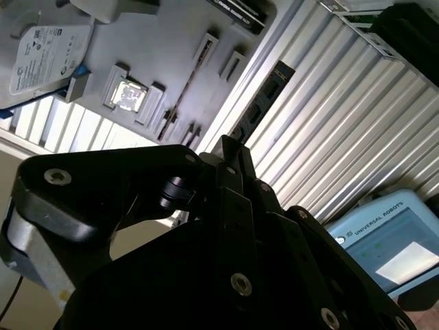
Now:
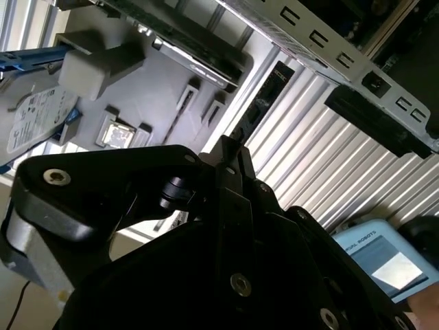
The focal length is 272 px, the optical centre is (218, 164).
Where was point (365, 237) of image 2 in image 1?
[391, 209]
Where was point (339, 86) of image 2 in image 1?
[387, 9]
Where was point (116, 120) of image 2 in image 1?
[127, 77]
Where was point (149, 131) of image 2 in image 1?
[163, 90]
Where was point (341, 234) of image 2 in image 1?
[364, 207]
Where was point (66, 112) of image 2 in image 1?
[74, 65]
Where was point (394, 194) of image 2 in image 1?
[421, 163]
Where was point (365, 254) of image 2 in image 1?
[389, 228]
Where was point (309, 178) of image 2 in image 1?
[331, 145]
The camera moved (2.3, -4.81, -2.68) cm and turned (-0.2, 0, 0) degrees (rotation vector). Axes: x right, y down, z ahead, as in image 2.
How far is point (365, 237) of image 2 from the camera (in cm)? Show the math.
Match in image 1: (391, 209)
Lens distortion: small
With the camera's turn undone = (391, 209) rotated by (0.2, 0, 0) degrees = (391, 208)
Shift in y = 208 - 237 = -29 px
Pixels from centre = 208 - 164 = 44 px
Depth = (focal length · move down - pixels from centre · move ahead) / shift = (272 · (-4.81) - 44 · (-2.68)) / (-29) = (-1308.32 - (-117.92)) / (-29) = -1190.4 / (-29) = 41.0 cm
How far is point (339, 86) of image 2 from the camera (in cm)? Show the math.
Match in image 1: (387, 9)
Lens distortion: small
With the camera's turn undone = (387, 9) rotated by (0.2, 0, 0) degrees = (387, 8)
Shift in y = 8 - 86 = -78 px
Pixels from centre = 8 - 164 = -156 px
Depth = (focal length · move down - pixels from centre · move ahead) / shift = (272 · (-4.81) - (-156) · (-2.68)) / (-78) = (-1308.32 - 418.08) / (-78) = -1726.4 / (-78) = 22.1 cm
